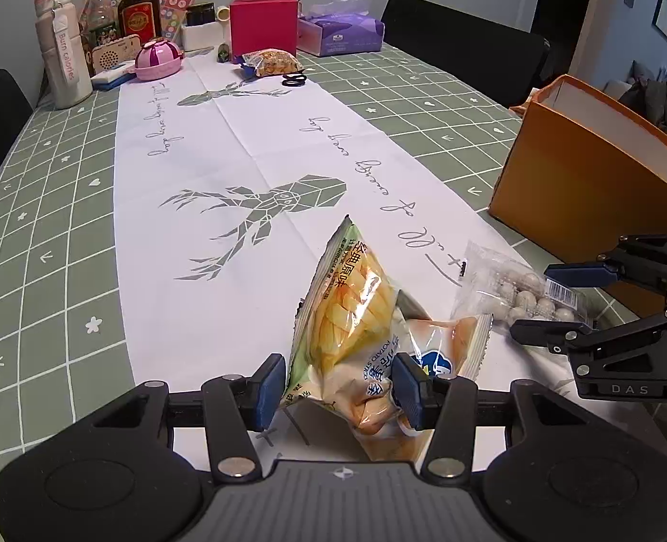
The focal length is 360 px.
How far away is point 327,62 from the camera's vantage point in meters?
0.554

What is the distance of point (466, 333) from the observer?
0.166 metres

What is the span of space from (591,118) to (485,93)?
0.332m

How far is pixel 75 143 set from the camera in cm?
36.5

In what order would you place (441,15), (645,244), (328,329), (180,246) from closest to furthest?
(328,329) → (645,244) → (180,246) → (441,15)

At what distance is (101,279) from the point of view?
227 mm

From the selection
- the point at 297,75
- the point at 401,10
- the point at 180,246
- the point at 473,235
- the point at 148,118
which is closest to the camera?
the point at 180,246

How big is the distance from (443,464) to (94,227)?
31.6cm

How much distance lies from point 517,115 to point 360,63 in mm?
285

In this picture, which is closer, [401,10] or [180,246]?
[180,246]

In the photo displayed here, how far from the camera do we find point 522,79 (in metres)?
0.536

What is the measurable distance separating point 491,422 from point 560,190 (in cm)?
22.1

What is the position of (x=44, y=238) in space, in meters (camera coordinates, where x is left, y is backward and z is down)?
(0.270, -0.252, -0.032)

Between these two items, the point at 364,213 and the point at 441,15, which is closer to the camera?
the point at 364,213

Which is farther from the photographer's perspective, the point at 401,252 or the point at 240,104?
the point at 240,104

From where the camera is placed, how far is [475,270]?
0.246 m

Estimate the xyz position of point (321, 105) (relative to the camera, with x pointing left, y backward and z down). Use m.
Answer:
(0.016, -0.421, -0.211)

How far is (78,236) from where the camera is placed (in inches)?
10.01

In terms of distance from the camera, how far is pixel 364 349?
14.3 cm

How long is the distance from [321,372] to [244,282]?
114 millimetres

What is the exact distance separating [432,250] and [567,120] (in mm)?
144

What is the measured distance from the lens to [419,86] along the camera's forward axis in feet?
1.634

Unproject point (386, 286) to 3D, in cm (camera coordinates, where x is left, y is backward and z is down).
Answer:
(-2.3, -15.3, 0.7)
